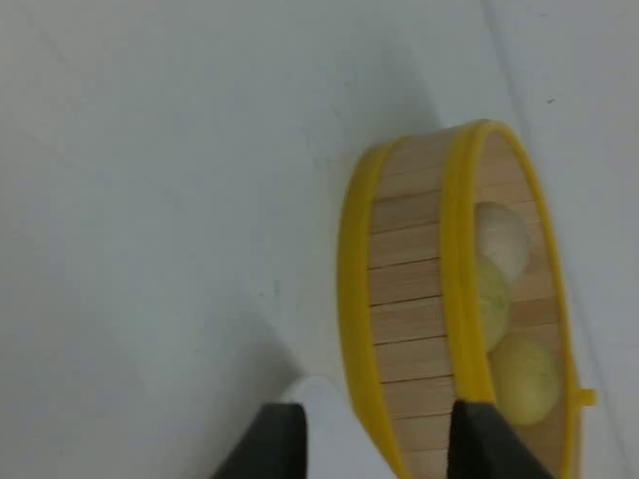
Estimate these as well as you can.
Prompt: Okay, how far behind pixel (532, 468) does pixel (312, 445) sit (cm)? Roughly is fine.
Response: About 26 centimetres.

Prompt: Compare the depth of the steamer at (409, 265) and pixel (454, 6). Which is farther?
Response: The more distant is pixel (454, 6).

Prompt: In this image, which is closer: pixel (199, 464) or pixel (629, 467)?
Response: Pixel (199, 464).

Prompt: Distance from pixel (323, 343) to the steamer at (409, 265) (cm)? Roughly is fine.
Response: Approximately 5 centimetres.

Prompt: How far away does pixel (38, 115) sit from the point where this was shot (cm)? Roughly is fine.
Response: 24 centimetres or so.

